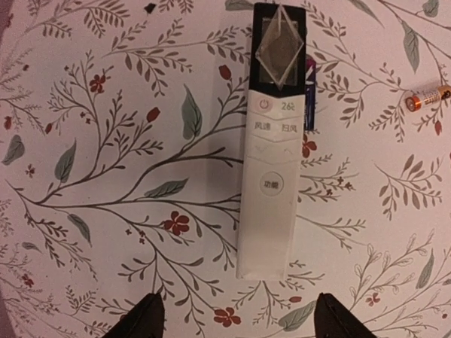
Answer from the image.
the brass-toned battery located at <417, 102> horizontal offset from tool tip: Right: 5 inches
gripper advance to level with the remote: 2 inches
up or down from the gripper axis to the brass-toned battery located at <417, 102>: Up
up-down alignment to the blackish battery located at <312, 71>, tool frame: Up: 3 inches
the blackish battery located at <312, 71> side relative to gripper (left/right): Right
